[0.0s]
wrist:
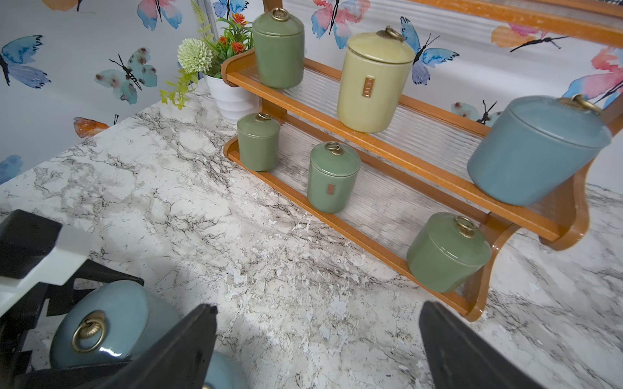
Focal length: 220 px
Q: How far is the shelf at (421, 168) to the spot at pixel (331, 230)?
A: 0.179 m
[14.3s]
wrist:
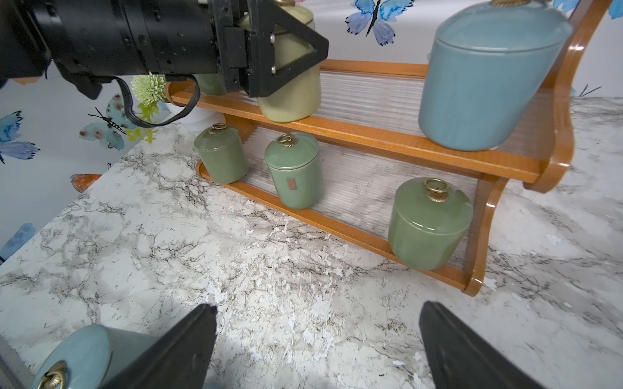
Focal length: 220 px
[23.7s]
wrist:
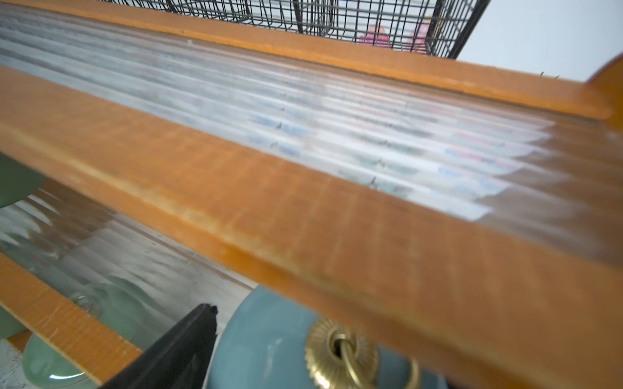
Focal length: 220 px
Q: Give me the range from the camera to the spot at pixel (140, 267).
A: 0.322 m
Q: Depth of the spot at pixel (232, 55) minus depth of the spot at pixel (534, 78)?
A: 0.020 m
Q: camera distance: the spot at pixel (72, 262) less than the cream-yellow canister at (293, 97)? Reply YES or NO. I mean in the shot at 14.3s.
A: NO
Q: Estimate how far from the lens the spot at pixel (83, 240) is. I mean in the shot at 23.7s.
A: 0.341 m
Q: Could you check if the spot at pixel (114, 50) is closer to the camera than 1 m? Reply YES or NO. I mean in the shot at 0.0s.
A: YES
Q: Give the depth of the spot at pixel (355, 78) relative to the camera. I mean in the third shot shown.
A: 0.091 m
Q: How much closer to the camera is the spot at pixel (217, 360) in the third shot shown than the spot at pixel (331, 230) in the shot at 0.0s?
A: 0.311 m
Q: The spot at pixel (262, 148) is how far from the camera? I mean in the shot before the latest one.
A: 0.483 m
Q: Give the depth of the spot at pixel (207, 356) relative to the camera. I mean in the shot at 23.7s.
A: 0.089 m
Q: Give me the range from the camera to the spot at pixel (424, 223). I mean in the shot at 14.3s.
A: 0.217 m
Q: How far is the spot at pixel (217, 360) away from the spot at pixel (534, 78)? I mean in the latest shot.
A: 0.146 m
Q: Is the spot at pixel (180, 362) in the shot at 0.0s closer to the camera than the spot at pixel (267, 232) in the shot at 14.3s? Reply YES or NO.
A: YES
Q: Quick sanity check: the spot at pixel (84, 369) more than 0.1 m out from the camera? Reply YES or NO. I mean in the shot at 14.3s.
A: YES
